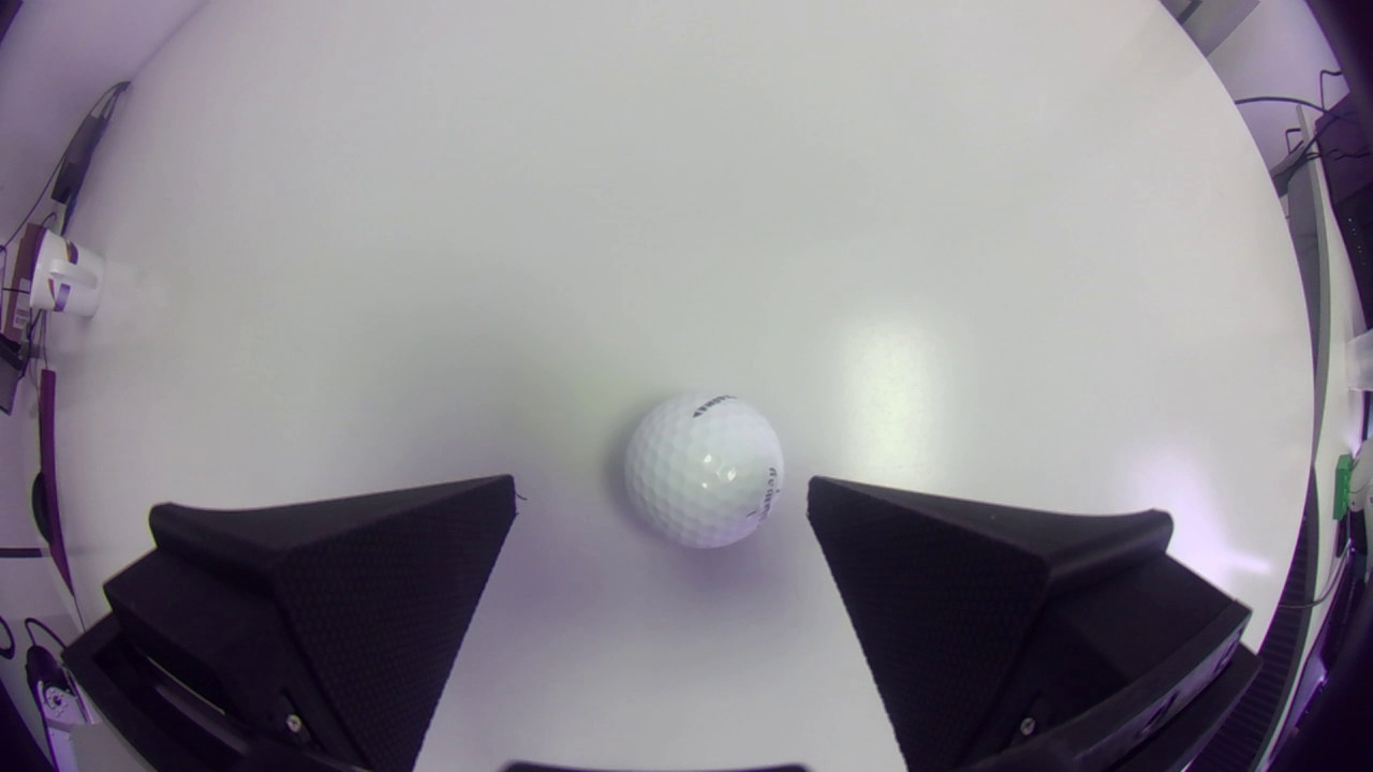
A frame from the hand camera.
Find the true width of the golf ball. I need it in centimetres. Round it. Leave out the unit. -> 4
